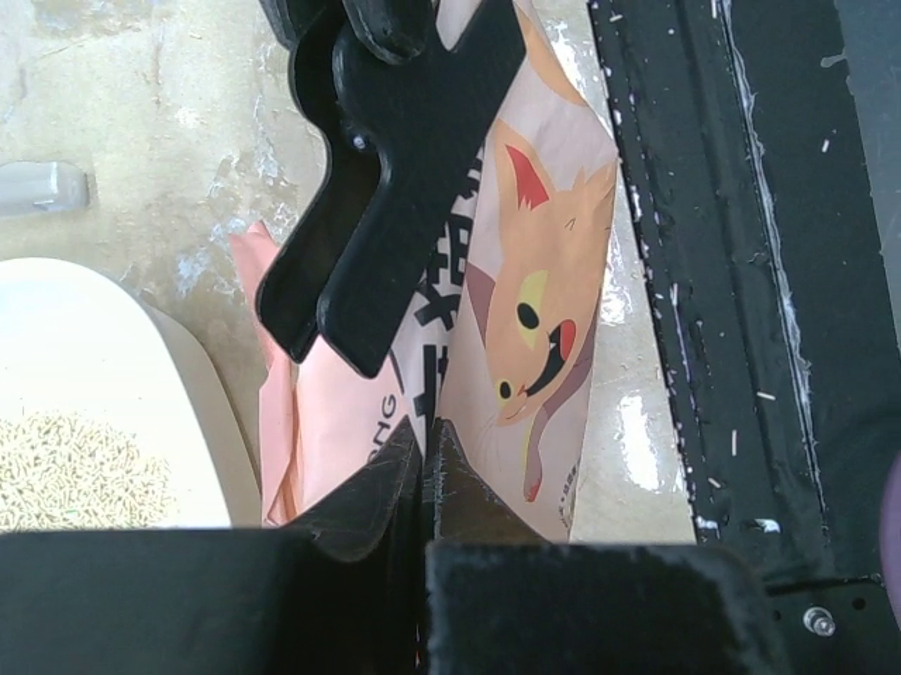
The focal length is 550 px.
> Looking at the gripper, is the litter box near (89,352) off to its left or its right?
left
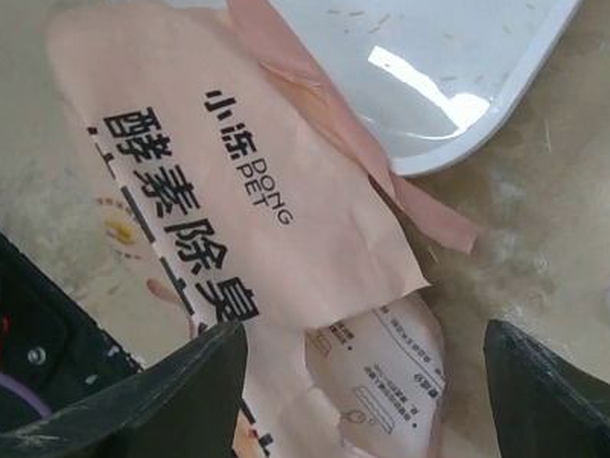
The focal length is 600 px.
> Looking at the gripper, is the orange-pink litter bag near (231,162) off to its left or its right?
left
